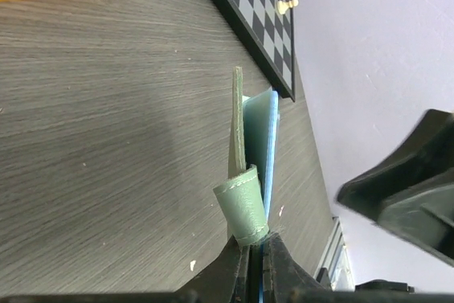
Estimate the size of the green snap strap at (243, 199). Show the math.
Real size ~ 2.3 cm
Endpoints: (234, 177), (260, 240)
Size in the image = sqrt((260 - 234)**2 + (240 - 177)**2) = 68 px
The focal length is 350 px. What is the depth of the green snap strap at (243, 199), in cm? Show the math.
Distance = focal length * real size / size in the image = 350 * 2.3 / 68 = 11.8 cm
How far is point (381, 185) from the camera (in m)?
0.237
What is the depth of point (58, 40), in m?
0.217
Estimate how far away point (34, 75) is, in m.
0.199
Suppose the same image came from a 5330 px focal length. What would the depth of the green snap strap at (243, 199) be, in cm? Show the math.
Distance = focal length * real size / size in the image = 5330 * 2.3 / 68 = 180.3 cm
